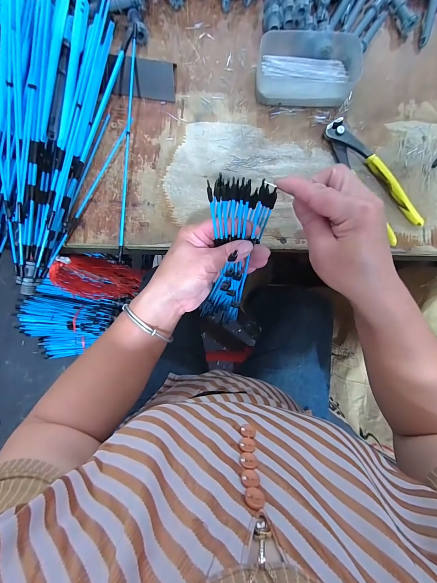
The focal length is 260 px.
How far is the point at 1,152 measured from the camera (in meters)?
0.265

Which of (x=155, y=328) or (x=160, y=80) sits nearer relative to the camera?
(x=155, y=328)

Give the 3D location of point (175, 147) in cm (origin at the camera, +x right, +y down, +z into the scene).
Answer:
(-5.4, -17.9, 32.1)

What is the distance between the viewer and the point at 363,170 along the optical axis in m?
0.330

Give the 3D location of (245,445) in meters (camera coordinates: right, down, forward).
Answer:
(0.020, 0.114, 0.191)

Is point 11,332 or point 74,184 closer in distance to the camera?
point 74,184

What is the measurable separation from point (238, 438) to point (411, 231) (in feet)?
1.060

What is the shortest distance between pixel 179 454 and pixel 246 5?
52.0 centimetres

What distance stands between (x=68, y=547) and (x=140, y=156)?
13.83 inches

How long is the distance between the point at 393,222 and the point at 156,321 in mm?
316

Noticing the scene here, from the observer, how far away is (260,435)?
202 millimetres

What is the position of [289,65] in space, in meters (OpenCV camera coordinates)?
(0.091, -0.290, 0.330)

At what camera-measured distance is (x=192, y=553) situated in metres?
0.128

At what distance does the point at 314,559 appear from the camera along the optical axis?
0.131 metres

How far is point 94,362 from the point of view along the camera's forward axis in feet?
0.858

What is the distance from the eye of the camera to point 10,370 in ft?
3.613

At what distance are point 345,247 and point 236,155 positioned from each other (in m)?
0.201

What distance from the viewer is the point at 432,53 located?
353 millimetres

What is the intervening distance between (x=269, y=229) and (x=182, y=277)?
0.449 ft

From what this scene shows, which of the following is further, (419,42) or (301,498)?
(419,42)

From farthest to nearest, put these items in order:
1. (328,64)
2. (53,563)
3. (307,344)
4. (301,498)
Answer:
(307,344) → (328,64) → (301,498) → (53,563)

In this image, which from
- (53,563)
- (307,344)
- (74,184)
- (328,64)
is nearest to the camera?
(53,563)

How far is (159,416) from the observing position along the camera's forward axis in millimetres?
213
